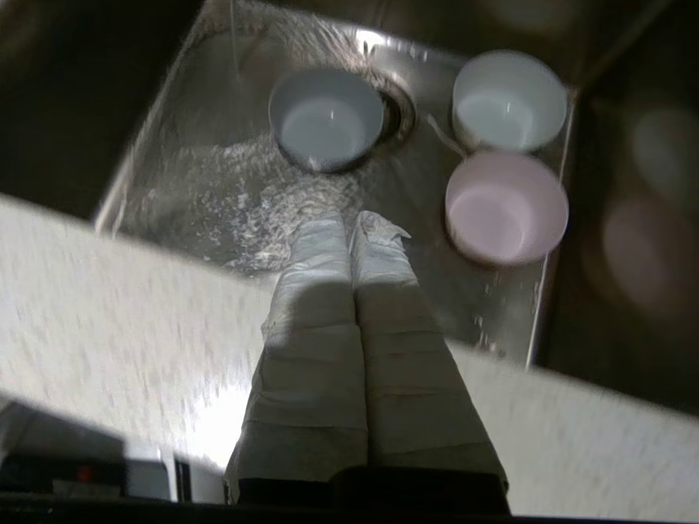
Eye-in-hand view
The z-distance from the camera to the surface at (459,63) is 606 mm.
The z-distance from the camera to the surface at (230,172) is 524 mm.
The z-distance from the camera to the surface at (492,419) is 256 mm.
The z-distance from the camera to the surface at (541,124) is 566 mm.
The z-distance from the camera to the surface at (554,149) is 585 mm.
